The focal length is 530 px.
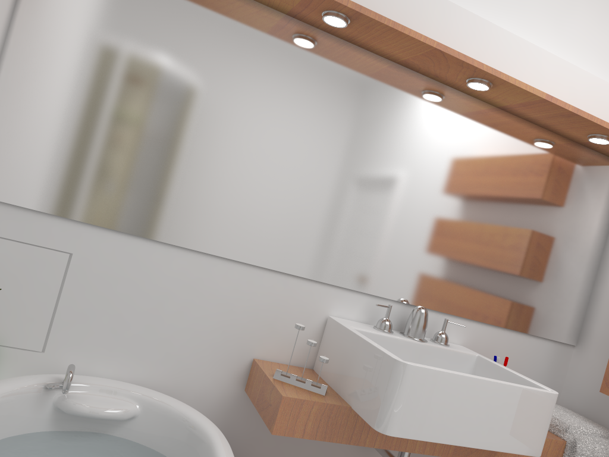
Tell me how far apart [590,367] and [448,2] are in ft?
5.60

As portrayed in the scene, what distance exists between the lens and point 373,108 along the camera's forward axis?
2.01m

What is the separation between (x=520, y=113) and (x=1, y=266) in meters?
2.01

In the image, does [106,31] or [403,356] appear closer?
[106,31]

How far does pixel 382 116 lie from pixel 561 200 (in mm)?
964

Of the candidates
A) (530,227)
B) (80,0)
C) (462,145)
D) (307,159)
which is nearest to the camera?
(80,0)

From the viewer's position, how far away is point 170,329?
183cm

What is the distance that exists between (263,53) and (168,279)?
2.79 ft

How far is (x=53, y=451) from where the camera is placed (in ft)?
4.81

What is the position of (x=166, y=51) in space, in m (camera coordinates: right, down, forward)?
(-0.45, -0.58, 1.73)

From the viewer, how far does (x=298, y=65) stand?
1891 millimetres

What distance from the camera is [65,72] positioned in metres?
1.64

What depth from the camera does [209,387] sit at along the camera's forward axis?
6.23 ft

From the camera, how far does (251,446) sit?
198 cm

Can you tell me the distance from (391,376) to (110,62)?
131 cm

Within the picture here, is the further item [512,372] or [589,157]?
[589,157]

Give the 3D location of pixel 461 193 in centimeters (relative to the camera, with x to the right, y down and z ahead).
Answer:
(65, -14, 218)

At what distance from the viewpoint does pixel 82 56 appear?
5.42ft

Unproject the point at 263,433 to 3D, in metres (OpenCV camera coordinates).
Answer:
(-0.16, 0.77, 1.99)

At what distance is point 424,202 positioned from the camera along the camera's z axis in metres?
2.12

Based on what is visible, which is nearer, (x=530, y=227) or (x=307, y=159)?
(x=307, y=159)

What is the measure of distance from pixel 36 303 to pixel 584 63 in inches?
94.8

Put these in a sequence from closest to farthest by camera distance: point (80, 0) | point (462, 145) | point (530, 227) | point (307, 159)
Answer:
1. point (80, 0)
2. point (307, 159)
3. point (462, 145)
4. point (530, 227)
